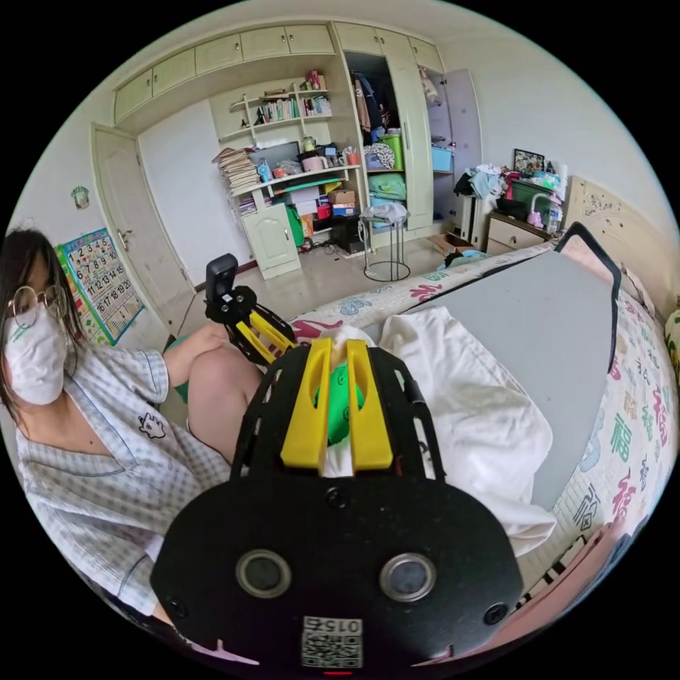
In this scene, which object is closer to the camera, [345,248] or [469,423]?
[469,423]

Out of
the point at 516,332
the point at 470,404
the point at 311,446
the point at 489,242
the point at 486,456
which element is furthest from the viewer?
the point at 489,242

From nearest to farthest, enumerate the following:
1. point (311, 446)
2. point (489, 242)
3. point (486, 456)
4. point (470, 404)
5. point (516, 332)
point (311, 446)
point (486, 456)
point (470, 404)
point (516, 332)
point (489, 242)

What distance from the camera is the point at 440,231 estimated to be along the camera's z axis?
2.104 m

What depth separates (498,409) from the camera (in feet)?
0.759

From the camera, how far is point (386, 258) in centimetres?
183.0

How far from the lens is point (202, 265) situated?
6.425 ft

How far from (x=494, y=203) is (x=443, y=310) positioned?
5.722 ft

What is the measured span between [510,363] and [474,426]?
15.2 cm

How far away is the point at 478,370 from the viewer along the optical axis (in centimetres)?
28.6

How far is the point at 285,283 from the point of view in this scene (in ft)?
5.781

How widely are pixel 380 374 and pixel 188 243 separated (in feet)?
8.669

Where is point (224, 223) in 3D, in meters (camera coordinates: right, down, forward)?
(-1.269, -1.316, 1.755)

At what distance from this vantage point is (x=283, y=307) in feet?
4.898

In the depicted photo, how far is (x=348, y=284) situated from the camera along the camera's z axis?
1.591m

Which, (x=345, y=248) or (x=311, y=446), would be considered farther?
(x=345, y=248)

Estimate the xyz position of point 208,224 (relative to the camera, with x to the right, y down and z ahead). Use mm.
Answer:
(-1443, -1303, 1681)

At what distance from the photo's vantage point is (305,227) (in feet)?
6.020

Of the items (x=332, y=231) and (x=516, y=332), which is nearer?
(x=516, y=332)

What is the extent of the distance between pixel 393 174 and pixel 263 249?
152.8 cm

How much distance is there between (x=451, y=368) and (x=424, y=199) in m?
2.298

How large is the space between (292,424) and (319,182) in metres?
1.999

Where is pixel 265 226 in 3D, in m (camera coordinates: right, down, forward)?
(-0.652, -1.020, 1.505)
